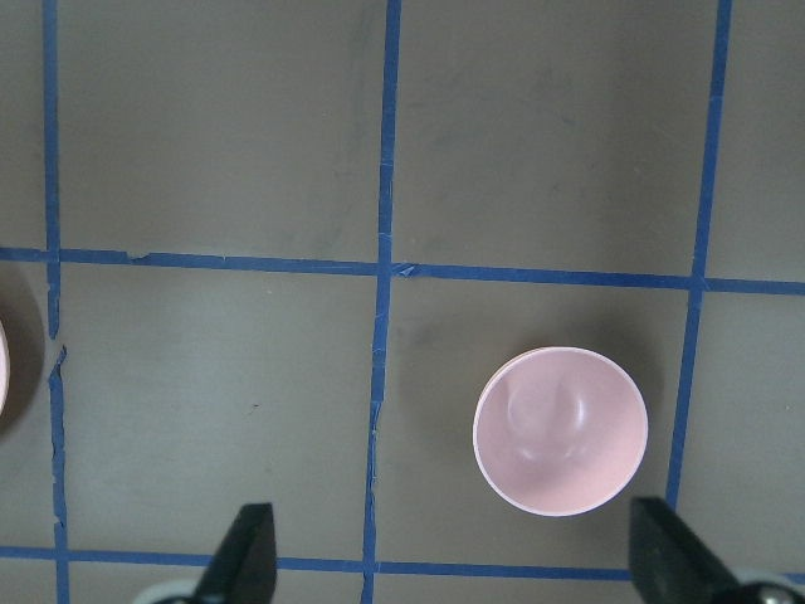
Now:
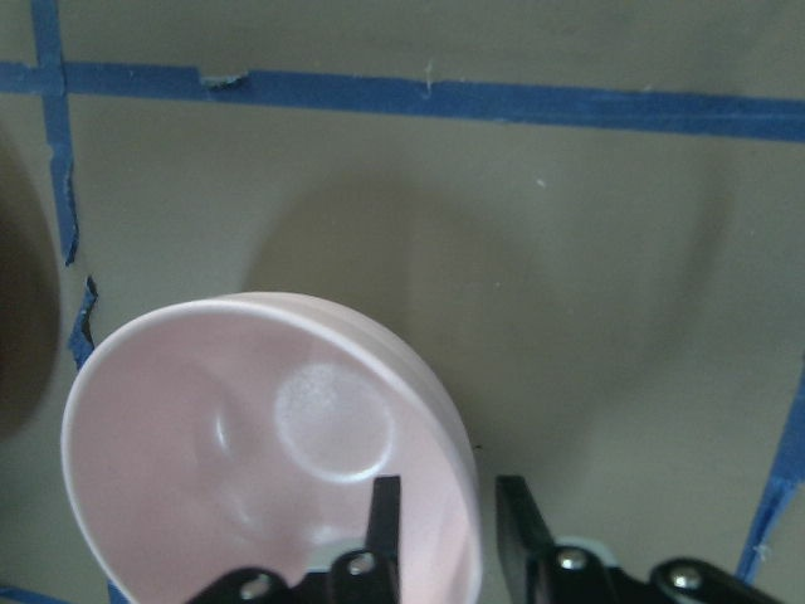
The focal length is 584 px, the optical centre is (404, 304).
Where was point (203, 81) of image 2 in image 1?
[128, 256]
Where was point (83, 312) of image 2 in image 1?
[58, 363]
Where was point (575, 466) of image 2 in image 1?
[297, 408]
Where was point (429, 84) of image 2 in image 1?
[224, 257]
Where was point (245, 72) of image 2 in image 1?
[147, 253]
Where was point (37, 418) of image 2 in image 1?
[20, 426]
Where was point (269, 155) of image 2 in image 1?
[157, 285]
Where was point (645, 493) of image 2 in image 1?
[326, 416]
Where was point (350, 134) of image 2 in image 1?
[192, 276]
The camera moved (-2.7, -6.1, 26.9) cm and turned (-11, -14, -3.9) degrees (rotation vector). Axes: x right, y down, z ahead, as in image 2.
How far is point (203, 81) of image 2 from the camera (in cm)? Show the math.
Same point in image 1: (128, 256)
Lens distortion: small
Corrected for the turn = (128, 256) rotated by (11, 14, 3.9) degrees = (288, 135)
Disparity in x = 288 - 203 = 85 px
Pixels from centre = 288 - 404 = -116 px
Depth = (focal length * move right - pixels from centre * move ahead) / disparity = (584 * (-2.7) - (-116) * 26.9) / 85 = (-1576.8 - (-3120.4)) / 85 = 1543.6 / 85 = 18.2 cm
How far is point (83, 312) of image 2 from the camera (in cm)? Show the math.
Same point in image 1: (58, 363)
Lens distortion: small
Corrected for the turn = (58, 363) rotated by (11, 14, 3.9) degrees = (230, 233)
Disparity in x = 230 - 83 = 147 px
Pixels from centre = 230 - 404 = -174 px
Depth = (focal length * move right - pixels from centre * move ahead) / disparity = (584 * (-2.7) - (-174) * 26.9) / 147 = (-1576.8 - (-4680.6)) / 147 = 3103.8 / 147 = 21.1 cm
